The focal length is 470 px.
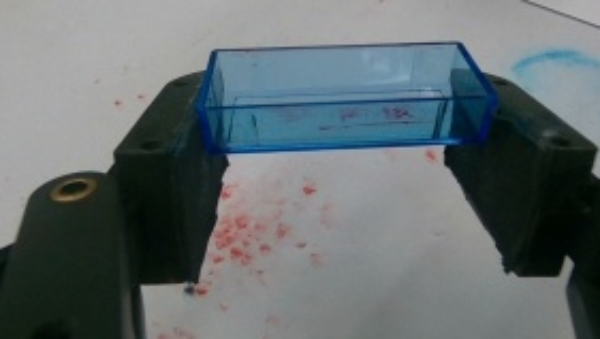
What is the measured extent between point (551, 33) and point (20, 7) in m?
0.30

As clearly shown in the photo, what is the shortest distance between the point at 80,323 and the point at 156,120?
0.04m

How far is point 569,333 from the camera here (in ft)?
0.42

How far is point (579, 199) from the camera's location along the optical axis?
0.238 ft

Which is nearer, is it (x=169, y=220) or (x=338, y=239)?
(x=169, y=220)

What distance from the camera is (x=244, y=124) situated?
0.257 ft

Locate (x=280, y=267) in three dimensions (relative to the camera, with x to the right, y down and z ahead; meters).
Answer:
(-0.006, 0.033, 0.158)

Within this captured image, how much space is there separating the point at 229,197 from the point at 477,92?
0.12 m

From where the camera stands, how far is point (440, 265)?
5.70 inches

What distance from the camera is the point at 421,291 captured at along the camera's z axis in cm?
14.3

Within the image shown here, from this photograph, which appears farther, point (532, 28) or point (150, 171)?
point (532, 28)

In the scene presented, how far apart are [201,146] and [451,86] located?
0.05m

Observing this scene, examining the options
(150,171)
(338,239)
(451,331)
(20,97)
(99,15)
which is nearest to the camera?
(150,171)

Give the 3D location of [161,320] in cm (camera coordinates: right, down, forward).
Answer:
(-4.6, 5.0, 15.9)

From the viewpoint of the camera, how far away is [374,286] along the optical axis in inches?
5.78

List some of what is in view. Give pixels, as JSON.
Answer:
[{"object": "cap", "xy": [344, 97]}]

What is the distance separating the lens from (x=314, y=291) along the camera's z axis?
0.496 feet

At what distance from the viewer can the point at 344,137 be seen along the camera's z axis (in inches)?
3.02
